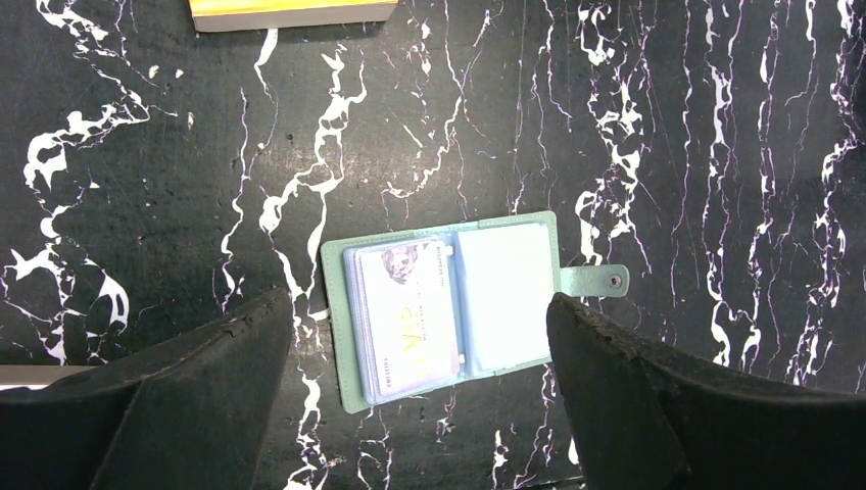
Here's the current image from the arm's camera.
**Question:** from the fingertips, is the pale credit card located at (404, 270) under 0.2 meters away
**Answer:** Yes

